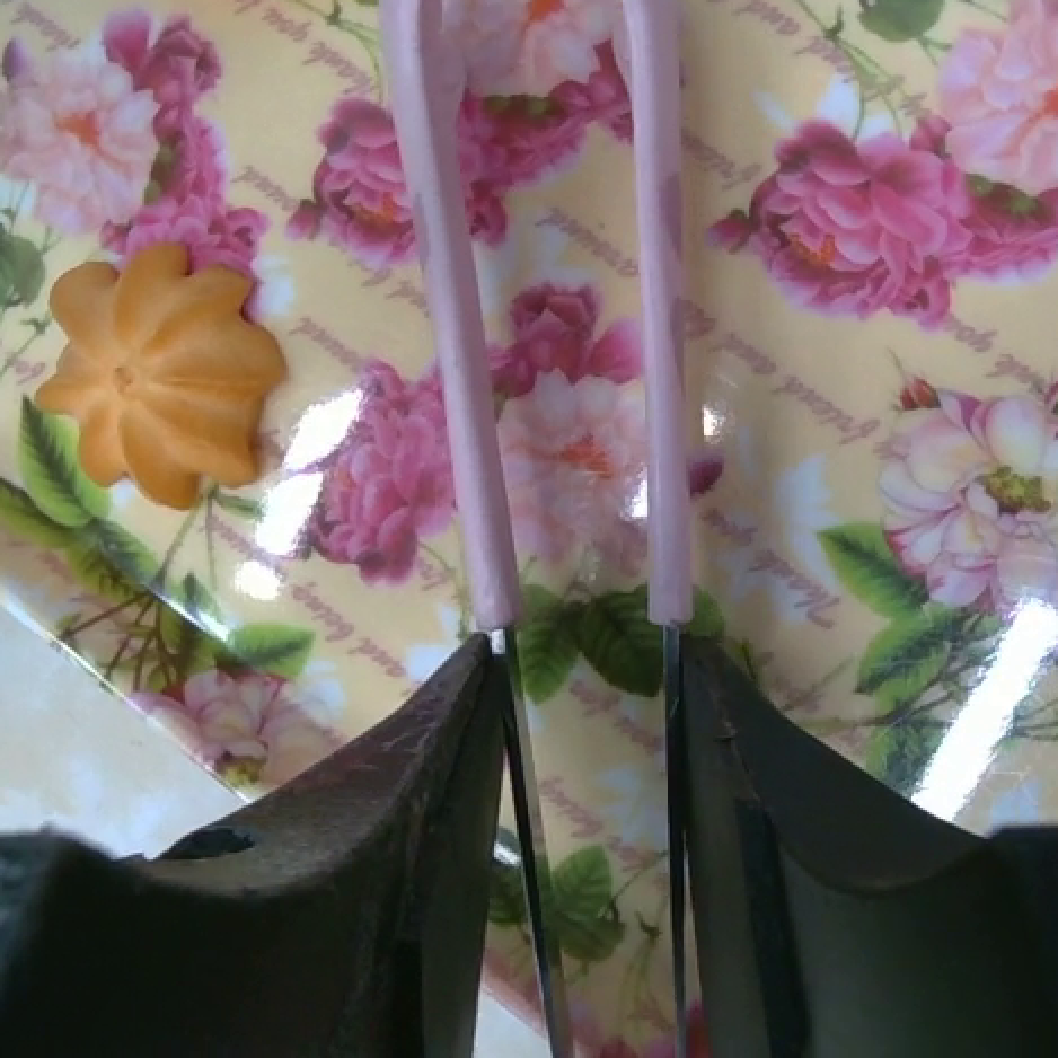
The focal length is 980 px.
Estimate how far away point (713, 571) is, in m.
0.153
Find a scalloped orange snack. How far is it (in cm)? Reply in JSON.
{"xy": [168, 375], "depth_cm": 16.2}
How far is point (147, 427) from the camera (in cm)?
16.4
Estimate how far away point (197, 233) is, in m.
0.166
